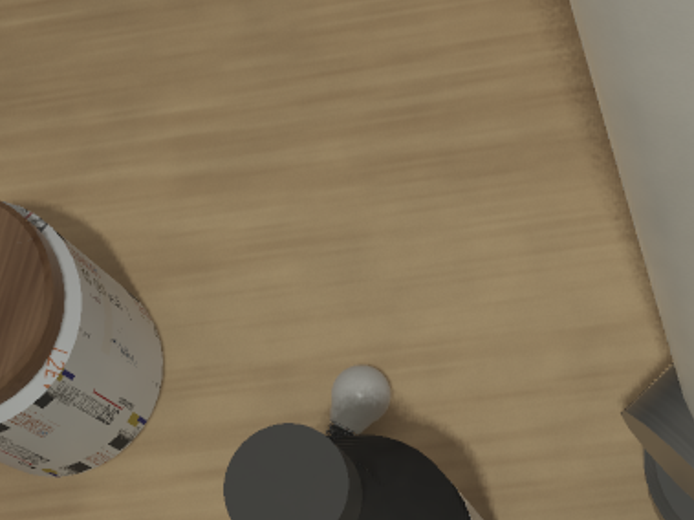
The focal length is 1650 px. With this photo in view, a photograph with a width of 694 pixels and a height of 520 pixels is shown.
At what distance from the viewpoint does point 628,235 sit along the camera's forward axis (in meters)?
0.623

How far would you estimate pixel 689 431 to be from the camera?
46.1 centimetres

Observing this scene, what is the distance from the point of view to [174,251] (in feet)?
2.159

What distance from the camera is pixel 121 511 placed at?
2.070ft

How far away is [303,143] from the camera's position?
66.1 cm

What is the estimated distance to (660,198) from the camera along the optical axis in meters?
0.301

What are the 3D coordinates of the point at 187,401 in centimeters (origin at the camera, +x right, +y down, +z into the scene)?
(-6.2, 5.5, 63.9)

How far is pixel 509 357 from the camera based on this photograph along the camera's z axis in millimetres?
618

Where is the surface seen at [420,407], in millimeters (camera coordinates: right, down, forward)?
(28, 56, 620)

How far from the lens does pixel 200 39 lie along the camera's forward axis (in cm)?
68.3
